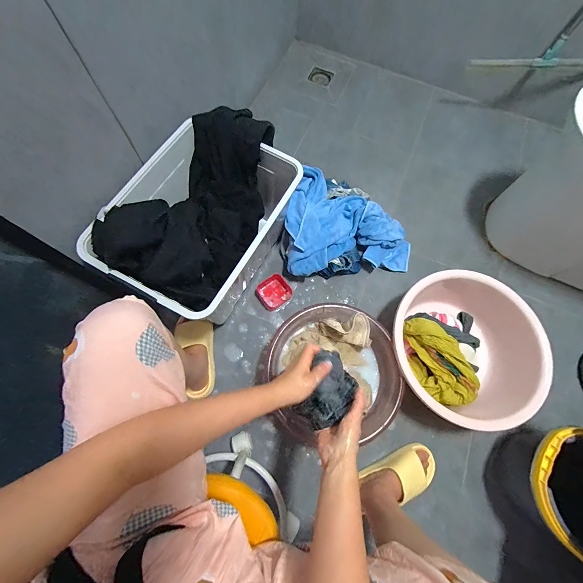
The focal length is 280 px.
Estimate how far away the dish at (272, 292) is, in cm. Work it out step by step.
Opposite edges: (260, 302), (287, 282)
Actual size ≈ 10.4 cm
Size in pixels = √((287 − 260)² + (302 − 282)²) = 34 px
Depth = focal length × actual size / size in pixels = 280 × 10.4 / 34 = 85.6 cm
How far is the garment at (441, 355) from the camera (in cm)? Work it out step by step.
Opposite edges: (410, 316), (464, 405)
Actual size ≈ 29.2 cm
Size in pixels = √((464 − 410)² + (405 − 316)²) = 104 px
Depth = focal length × actual size / size in pixels = 280 × 29.2 / 104 = 78.6 cm
